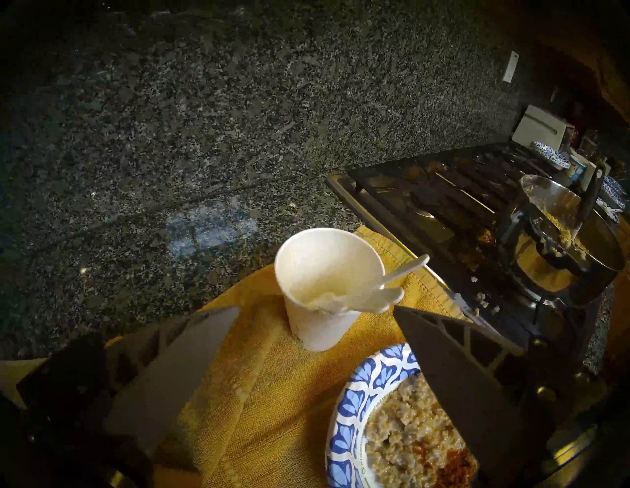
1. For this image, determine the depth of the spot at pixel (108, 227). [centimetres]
34.5 cm
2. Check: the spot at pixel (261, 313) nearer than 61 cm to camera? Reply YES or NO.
YES
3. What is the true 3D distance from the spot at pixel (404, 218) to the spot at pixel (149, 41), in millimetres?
434 mm
